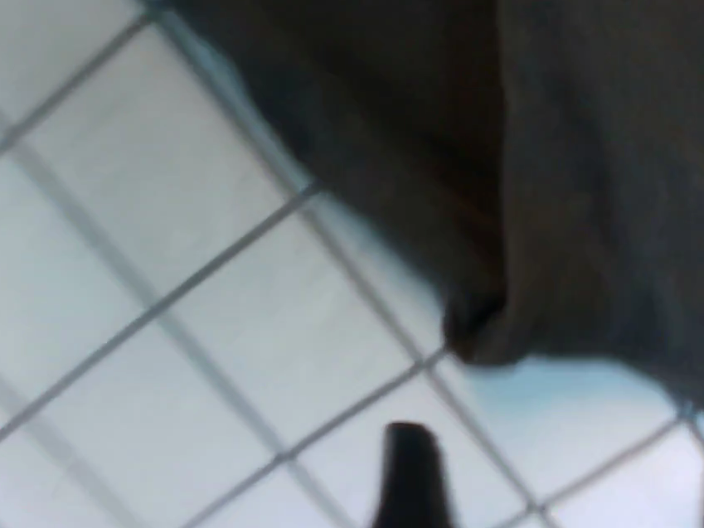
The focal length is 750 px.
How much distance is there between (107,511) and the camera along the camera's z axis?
195mm

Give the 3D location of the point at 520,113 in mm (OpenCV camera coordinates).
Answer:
(35, -32, 162)

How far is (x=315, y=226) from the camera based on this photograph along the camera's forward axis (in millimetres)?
170

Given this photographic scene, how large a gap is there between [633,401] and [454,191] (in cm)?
6.8

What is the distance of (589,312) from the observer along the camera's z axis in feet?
0.566

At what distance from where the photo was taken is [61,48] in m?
0.158

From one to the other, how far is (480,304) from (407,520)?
9.4 centimetres

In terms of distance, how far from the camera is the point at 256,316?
0.578 feet

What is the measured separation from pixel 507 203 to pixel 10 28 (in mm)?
113

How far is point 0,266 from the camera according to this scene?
0.564 ft

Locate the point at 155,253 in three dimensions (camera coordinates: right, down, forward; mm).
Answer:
(-45, -3, 171)

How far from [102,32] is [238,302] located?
2.60 inches

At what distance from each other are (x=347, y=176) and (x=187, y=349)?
57mm

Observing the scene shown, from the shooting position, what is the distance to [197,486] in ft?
0.630

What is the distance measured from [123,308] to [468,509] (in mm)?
101

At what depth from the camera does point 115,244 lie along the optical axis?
17.0 centimetres

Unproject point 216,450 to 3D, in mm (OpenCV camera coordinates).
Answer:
(-35, 48, 188)

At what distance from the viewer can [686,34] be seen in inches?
6.25
